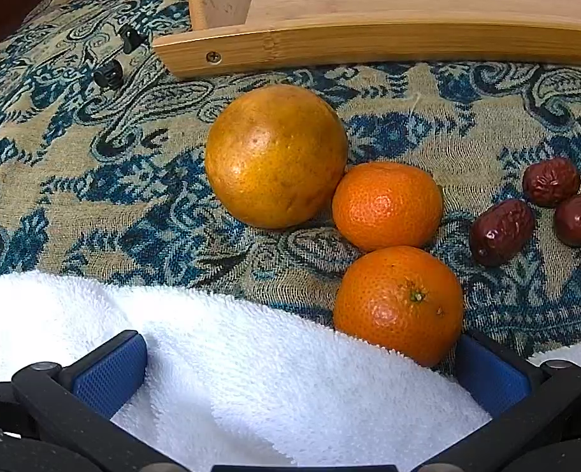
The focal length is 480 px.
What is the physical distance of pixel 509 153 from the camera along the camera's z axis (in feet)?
0.631

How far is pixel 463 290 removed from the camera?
16.1cm

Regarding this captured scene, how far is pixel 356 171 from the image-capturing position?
0.545 feet

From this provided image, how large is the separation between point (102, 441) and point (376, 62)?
0.750 ft

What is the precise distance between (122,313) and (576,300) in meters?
0.161

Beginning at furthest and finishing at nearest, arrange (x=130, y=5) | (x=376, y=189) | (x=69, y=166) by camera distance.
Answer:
(x=130, y=5), (x=69, y=166), (x=376, y=189)

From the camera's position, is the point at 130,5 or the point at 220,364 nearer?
the point at 220,364

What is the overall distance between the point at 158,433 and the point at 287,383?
0.041m

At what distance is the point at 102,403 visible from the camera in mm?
105

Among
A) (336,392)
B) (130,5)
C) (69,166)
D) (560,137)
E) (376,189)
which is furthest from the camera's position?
(130,5)

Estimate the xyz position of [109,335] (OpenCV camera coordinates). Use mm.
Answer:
(-58, 32, 143)

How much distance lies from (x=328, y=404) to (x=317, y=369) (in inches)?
0.41

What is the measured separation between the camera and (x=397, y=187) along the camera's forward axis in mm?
159

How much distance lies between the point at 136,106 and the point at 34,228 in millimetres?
86

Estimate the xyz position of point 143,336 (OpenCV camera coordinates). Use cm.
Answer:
(-4.5, 3.1, 14.0)

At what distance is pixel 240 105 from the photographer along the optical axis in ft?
0.517

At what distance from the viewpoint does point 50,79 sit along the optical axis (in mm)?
289

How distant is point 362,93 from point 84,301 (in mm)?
160

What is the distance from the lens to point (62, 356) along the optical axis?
0.462 ft

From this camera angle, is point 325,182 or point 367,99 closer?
point 325,182

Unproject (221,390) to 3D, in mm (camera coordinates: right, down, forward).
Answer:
(-19, 43, 125)

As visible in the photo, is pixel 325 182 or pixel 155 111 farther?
pixel 155 111

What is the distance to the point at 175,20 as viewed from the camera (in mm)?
298
